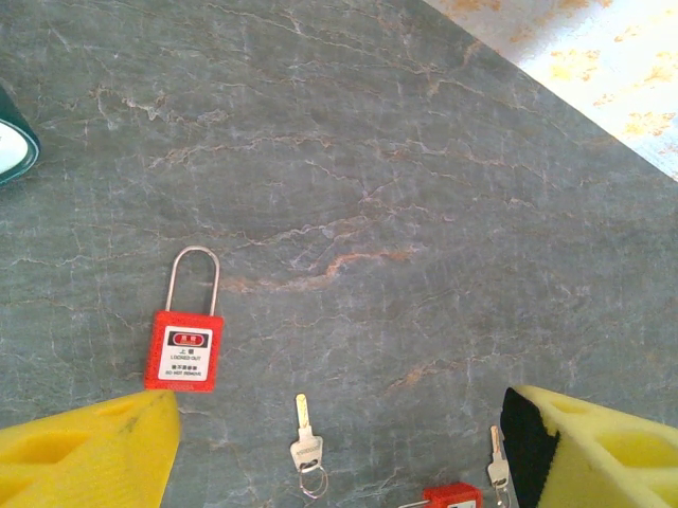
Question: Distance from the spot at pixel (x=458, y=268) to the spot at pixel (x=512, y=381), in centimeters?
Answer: My estimate is 12.3 cm.

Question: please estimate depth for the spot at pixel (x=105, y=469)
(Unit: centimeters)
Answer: Close to 6.9 cm.

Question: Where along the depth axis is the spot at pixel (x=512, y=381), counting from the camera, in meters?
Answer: 0.393 m, roughly.

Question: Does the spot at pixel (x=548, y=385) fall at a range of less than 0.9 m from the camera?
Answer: Yes

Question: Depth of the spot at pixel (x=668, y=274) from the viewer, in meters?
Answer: About 0.552 m.

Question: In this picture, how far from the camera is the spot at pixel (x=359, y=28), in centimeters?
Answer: About 35.5 cm from the camera.

